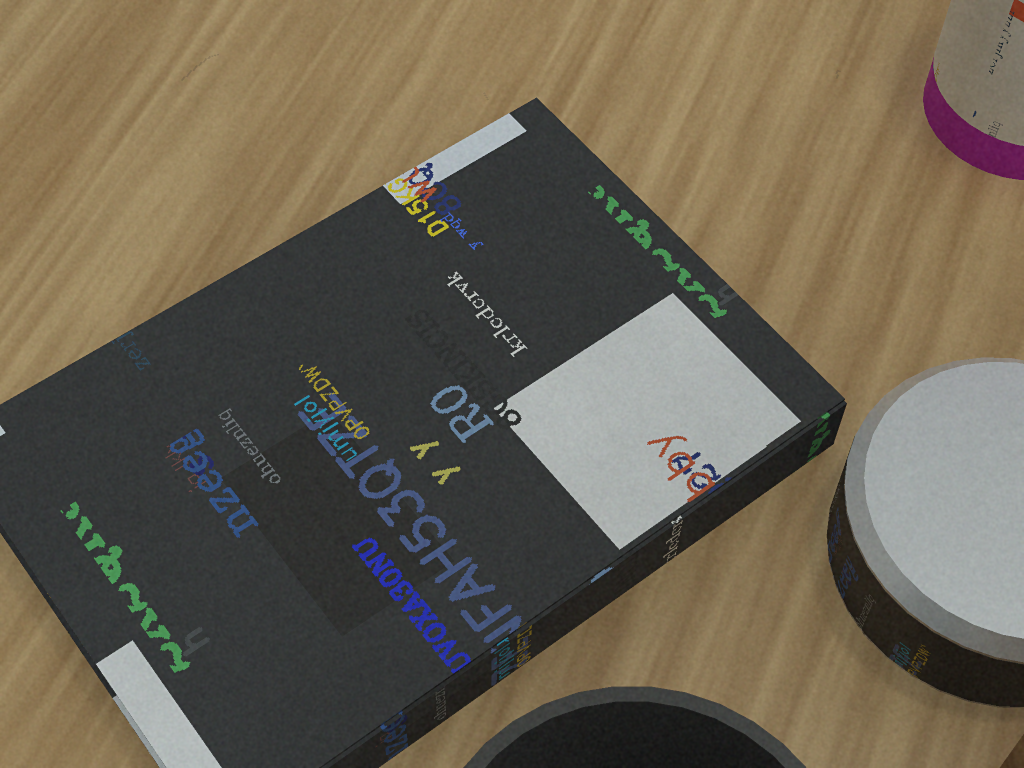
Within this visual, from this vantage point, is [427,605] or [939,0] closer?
[427,605]

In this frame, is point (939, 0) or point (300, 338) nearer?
point (300, 338)

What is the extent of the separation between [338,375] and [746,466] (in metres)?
0.108

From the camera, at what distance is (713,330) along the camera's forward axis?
45.3cm

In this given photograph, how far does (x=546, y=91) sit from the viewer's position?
20.78 inches

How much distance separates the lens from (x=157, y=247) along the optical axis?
49.4 centimetres

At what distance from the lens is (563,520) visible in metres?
0.422

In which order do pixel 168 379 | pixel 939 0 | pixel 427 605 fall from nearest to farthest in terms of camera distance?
pixel 427 605 < pixel 168 379 < pixel 939 0

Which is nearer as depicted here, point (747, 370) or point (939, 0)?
point (747, 370)

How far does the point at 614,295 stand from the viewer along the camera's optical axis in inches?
18.07

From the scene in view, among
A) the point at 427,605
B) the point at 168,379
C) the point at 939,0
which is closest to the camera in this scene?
the point at 427,605

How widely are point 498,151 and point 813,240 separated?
9.6 centimetres

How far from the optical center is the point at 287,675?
1.309 ft

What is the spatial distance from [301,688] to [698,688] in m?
0.098

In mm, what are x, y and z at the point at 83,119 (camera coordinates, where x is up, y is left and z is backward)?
(81, 131, -520)

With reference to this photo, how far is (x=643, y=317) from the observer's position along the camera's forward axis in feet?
1.493

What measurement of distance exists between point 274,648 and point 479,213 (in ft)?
0.457

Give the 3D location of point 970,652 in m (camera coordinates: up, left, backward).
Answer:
(-0.062, -0.107, -0.396)

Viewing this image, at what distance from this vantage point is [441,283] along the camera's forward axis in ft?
1.511

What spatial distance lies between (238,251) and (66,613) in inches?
5.11

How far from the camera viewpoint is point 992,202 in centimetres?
50.6

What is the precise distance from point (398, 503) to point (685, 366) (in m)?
0.085

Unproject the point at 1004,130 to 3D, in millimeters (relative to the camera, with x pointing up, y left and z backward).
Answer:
(74, -143, -495)
